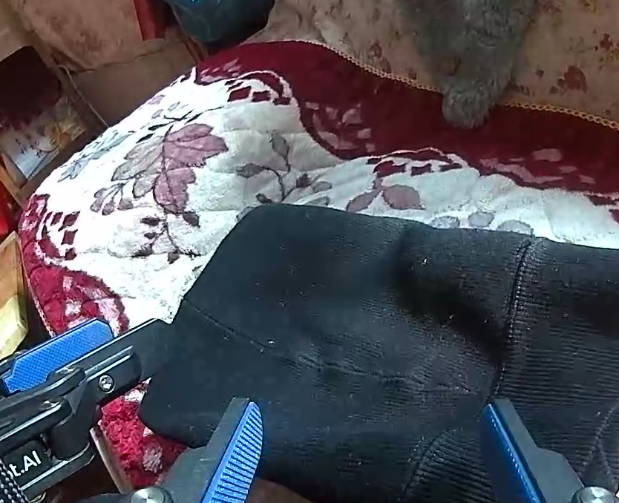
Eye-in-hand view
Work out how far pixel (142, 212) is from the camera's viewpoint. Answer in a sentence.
Relative to the camera, pixel (142, 212) sits at a depth of 49.2 cm.
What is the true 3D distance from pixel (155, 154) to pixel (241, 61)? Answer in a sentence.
From pixel (155, 154) to pixel (241, 61) it is 23.2 cm.
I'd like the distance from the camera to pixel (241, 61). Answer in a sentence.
The camera is separated from pixel (241, 61) by 66.6 cm.
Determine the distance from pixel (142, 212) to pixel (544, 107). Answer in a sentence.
The direct distance between pixel (142, 212) and pixel (544, 107) works out to 44.1 cm.
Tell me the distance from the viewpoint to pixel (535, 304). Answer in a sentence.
In camera coordinates, pixel (535, 304) has a depth of 15.5 cm.
